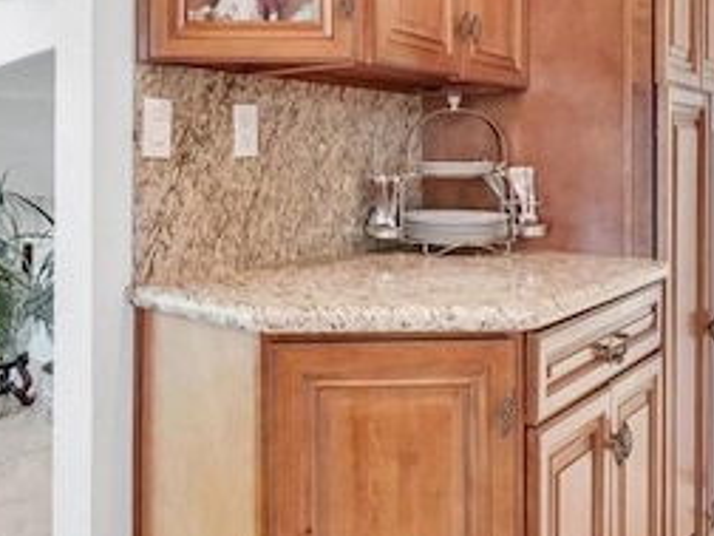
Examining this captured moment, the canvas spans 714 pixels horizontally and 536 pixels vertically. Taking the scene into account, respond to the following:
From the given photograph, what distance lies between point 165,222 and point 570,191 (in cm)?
115

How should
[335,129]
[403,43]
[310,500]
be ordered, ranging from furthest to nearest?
1. [335,129]
2. [403,43]
3. [310,500]

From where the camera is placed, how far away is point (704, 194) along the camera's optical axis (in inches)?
98.9

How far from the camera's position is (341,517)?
1.41 metres

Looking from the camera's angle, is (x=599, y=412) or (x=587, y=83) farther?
(x=587, y=83)

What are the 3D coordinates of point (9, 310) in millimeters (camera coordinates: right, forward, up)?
(-1499, 3293, -191)

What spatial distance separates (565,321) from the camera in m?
1.59

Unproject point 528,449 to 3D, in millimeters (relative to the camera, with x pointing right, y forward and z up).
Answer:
(264, 1473, -290)

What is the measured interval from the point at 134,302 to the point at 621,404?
1036 mm

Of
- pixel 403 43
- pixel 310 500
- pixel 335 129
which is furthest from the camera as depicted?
pixel 335 129

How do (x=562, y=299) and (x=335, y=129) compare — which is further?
(x=335, y=129)

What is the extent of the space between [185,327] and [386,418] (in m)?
0.37

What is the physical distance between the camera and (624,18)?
211 cm

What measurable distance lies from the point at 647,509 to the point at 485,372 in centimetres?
86

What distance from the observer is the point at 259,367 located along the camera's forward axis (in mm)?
1329

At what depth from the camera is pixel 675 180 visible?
88.8 inches

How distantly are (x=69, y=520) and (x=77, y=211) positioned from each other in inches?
23.3

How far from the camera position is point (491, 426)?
4.66 feet

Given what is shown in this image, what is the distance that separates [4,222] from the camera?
132 inches

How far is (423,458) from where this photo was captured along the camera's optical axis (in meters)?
1.42

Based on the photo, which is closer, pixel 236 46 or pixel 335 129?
pixel 236 46

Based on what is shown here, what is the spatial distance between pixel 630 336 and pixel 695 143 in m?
0.80

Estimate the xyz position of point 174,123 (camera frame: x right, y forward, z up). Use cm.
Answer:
(-37, 158, 29)
